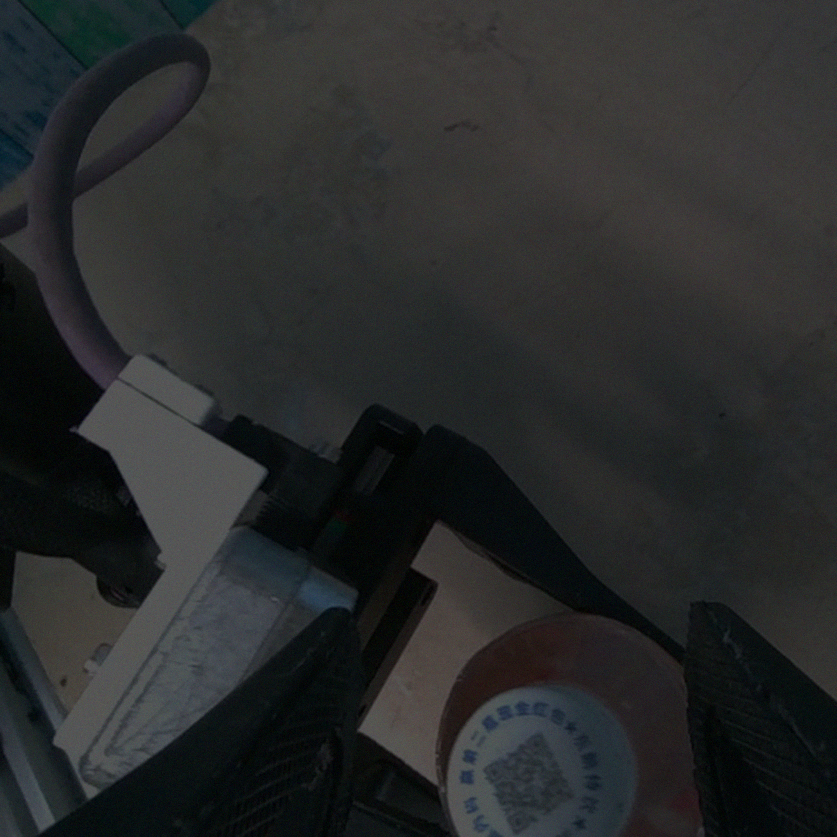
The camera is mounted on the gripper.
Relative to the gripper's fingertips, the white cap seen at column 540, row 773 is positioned 0.3 centimetres right, 3.2 centimetres down and 0.2 centimetres forward.
